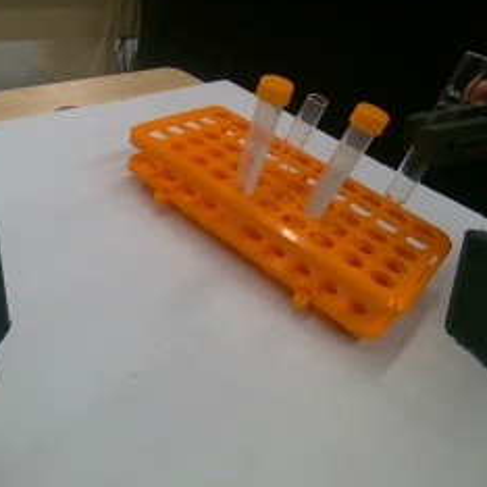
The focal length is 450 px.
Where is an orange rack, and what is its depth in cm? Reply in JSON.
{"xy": [359, 259], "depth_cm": 29.6}
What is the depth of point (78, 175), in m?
0.386
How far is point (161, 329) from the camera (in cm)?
27.8
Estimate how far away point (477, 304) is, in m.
0.085
